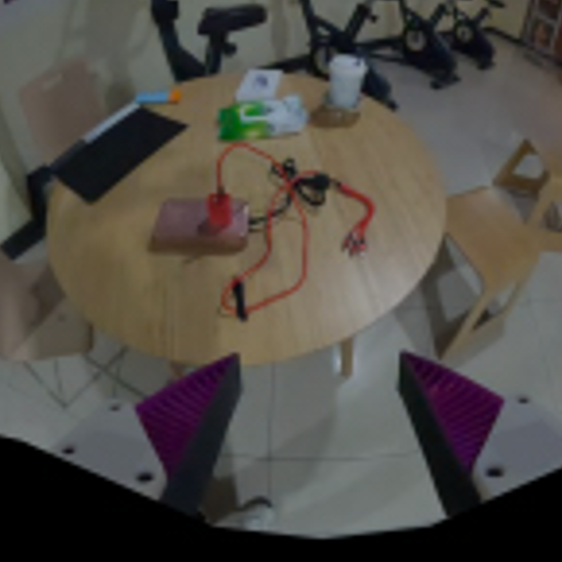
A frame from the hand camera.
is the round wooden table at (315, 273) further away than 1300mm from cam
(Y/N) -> N.
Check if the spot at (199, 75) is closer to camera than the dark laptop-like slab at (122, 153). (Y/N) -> N.
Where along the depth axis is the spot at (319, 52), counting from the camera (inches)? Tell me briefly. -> The depth of the spot at (319, 52) is 76.5in.
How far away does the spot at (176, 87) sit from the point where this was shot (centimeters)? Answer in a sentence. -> The distance between the lens and the spot at (176, 87) is 86.9cm.
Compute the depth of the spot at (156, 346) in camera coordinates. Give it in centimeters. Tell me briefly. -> The camera is separated from the spot at (156, 346) by 46.1cm.
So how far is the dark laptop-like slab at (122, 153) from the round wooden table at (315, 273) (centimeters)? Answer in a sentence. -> distance from the dark laptop-like slab at (122, 153) to the round wooden table at (315, 273) is roughly 53.8cm
